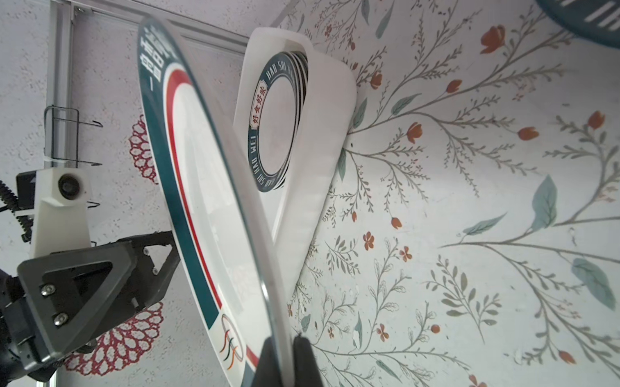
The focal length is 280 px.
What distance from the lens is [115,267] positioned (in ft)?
0.574

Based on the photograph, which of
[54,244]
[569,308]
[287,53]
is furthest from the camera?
[287,53]

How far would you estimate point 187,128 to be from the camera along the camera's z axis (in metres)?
0.144

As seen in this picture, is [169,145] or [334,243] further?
[334,243]

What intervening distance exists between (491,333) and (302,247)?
208 millimetres

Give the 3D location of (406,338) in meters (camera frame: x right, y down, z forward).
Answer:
(0.079, 0.113, 0.236)

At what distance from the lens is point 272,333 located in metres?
0.074

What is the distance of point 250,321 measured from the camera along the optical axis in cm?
15.3

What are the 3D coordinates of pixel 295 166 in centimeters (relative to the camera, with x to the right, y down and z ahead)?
(-1.6, -2.5, 27.2)

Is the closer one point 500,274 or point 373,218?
point 500,274

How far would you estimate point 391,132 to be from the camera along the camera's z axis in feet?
0.851

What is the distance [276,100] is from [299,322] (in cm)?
30.6

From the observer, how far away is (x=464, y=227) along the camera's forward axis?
199mm

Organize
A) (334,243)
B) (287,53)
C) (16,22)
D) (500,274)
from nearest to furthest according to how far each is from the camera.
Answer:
(500,274) → (334,243) → (287,53) → (16,22)

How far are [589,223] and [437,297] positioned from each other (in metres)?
0.099

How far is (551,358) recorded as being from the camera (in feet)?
0.517

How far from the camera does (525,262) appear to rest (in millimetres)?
169

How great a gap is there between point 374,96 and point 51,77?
0.562 metres

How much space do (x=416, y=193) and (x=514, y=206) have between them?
0.068 metres

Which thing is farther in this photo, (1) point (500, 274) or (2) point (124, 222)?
(2) point (124, 222)

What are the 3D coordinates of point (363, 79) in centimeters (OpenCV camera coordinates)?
(5.5, -11.2, 29.7)

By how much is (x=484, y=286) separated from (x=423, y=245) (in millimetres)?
49

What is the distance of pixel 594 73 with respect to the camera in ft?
0.487
